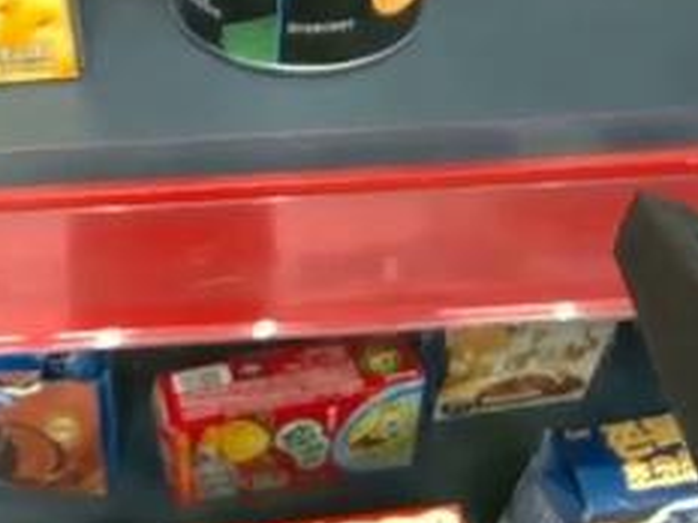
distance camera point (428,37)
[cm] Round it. 28
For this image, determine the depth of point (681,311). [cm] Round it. 12
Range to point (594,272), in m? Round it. 0.28
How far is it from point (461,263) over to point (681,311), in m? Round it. 0.15
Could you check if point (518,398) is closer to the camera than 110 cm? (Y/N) Y
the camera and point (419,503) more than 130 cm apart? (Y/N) N
